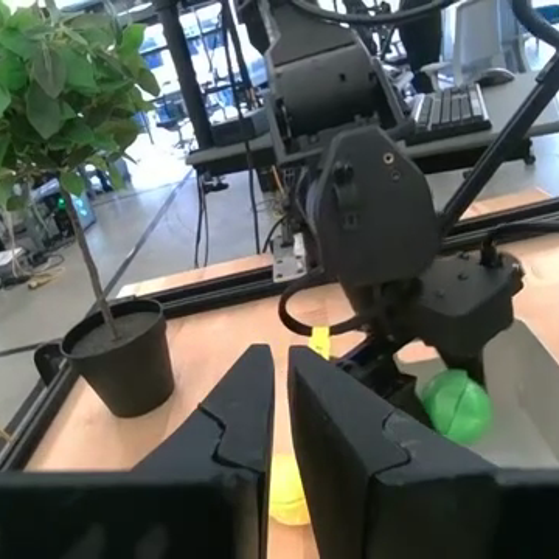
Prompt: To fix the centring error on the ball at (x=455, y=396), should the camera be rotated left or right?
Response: Right

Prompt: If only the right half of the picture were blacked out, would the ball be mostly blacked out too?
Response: Yes

